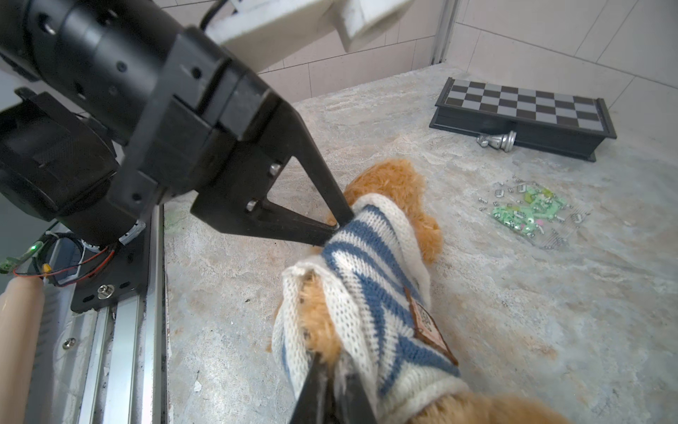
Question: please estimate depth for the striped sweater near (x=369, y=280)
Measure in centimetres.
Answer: 10 centimetres.

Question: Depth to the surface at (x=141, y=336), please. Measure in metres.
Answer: 0.24 metres.

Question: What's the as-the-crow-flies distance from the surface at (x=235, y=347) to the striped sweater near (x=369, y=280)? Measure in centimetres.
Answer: 19 centimetres.

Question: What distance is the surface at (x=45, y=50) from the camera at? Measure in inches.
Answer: 3 inches.

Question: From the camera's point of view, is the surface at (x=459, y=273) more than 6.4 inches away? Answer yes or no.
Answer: Yes.

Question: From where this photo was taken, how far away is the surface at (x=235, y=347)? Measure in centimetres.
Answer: 23 centimetres.

